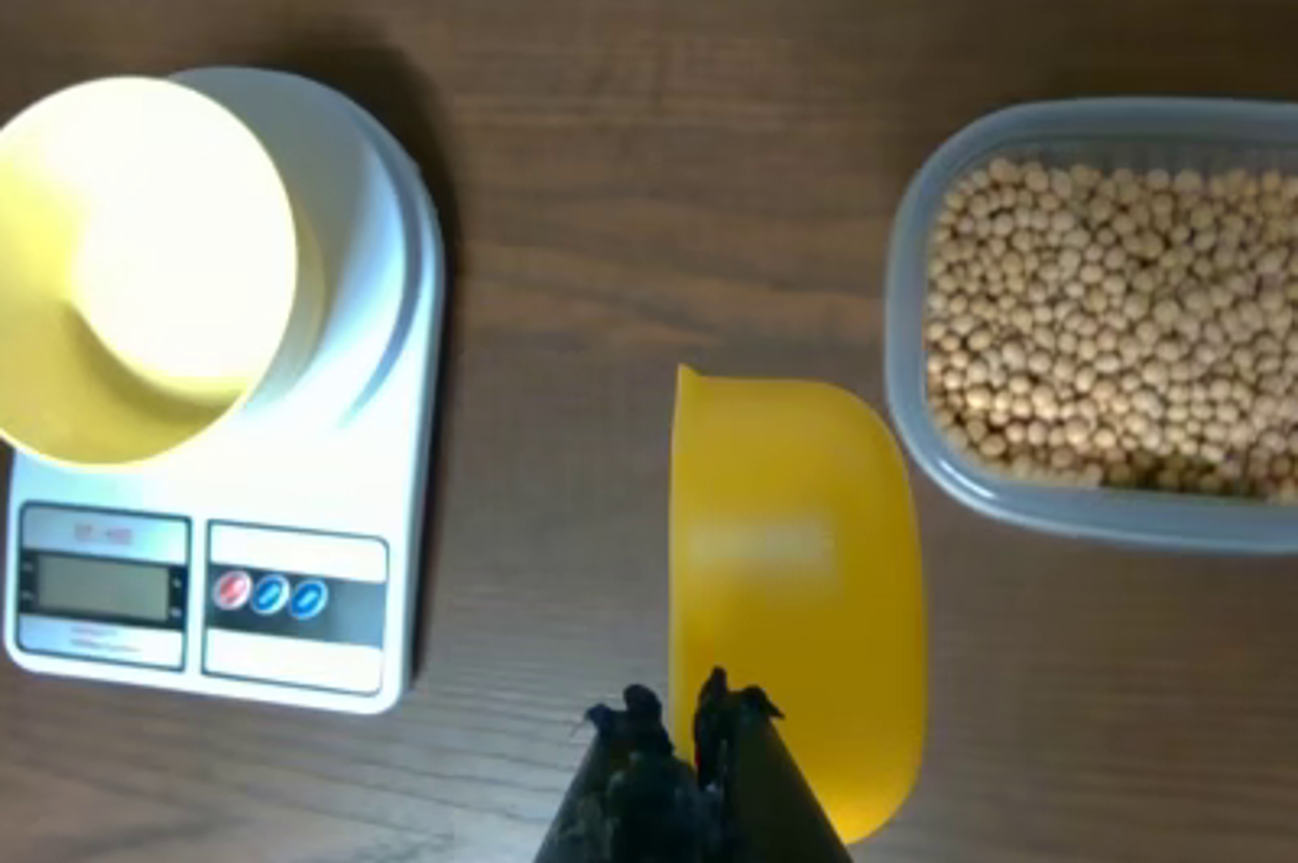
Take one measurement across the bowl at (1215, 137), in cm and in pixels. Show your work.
Actual span ≈ 12.1 cm
Edges: (1207, 102), (1207, 549)
Apparent span = 549 - 102 = 447 px
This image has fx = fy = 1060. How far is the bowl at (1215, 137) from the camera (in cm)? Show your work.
Depth = focal length × actual span / apparent span = 1060 × 12.1 / 447 = 28.7 cm
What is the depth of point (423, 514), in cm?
37.9
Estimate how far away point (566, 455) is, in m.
0.375
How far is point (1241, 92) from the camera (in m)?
0.356
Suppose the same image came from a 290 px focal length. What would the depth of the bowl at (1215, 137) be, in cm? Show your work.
Depth = focal length × actual span / apparent span = 290 × 12.1 / 447 = 7.9 cm
